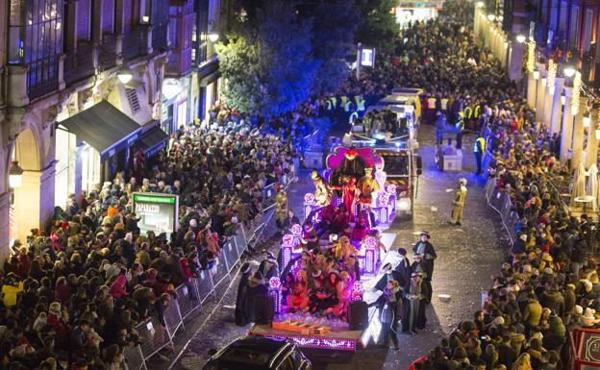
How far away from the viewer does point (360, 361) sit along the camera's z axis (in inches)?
875

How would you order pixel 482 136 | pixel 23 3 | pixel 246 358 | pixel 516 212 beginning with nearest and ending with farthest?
pixel 246 358 < pixel 23 3 < pixel 516 212 < pixel 482 136

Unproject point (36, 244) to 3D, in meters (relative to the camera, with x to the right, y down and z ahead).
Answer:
(-4.99, 1.13, 24.45)

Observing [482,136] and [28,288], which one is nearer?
[28,288]

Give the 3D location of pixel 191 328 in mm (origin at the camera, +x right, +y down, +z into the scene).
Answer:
(-2009, 2661, 24016)

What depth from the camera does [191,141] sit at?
38938mm

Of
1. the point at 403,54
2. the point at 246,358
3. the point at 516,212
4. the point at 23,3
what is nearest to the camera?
the point at 246,358

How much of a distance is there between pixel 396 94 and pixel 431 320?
93.0ft

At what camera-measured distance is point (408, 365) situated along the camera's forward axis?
2220 centimetres

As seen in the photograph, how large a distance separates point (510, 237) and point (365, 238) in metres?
7.16

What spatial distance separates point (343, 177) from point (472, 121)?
2586 centimetres

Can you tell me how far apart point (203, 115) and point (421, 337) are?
2754cm

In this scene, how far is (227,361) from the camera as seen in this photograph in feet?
61.3

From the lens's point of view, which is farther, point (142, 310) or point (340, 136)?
point (340, 136)

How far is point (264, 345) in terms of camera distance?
62.7 ft

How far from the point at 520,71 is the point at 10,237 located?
152 feet

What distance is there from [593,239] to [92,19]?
1398 centimetres

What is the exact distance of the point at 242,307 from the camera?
23719 millimetres

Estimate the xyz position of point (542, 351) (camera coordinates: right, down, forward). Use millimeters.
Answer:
(3662, 2509, 19500)

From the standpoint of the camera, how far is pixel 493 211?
36562 mm

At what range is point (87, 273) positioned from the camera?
2191cm

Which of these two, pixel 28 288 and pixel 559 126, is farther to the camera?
pixel 559 126

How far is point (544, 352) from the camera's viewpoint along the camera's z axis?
1950 centimetres
